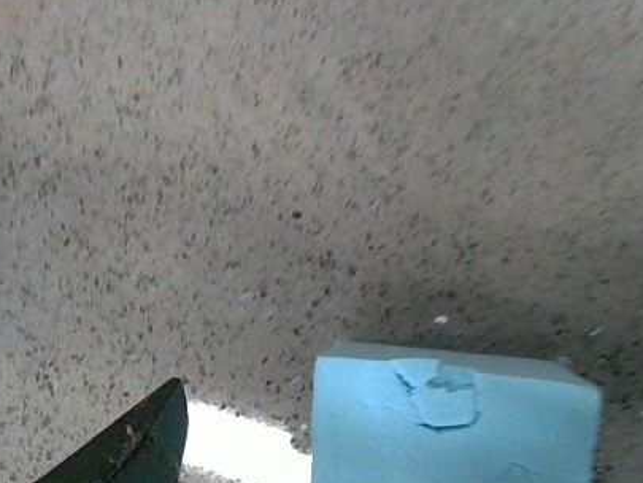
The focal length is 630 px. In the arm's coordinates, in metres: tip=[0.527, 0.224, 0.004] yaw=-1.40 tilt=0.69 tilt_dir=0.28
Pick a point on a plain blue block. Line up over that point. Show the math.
Plain blue block: at (453, 480)
Going straight down, the gripper lands at: (432, 388)
Error right in the picture ≈ 0.004 m
Error up in the picture ≈ -0.017 m
Picture right, in the arm's axes = (cos(yaw), sin(yaw)) = (cos(-1.40), sin(-1.40)) = (0.170, -0.985)
Picture up, in the arm's axes = (-sin(yaw), cos(yaw)) = (0.985, 0.170)
Move = error right × picture right + error up × picture up = 0.004 × (0.170, -0.985) + (-0.017) × (0.985, 0.170) = (-0.016, -0.007) m
Goal = tip + move = (0.527, 0.224) + (-0.016, -0.007) = (0.511, 0.217) m
Length of the move = √((-0.016)² + (-0.007)²) = 0.017 m
Lined up before moving (within 0.02 m)? 0.017 < 0.02, so yes
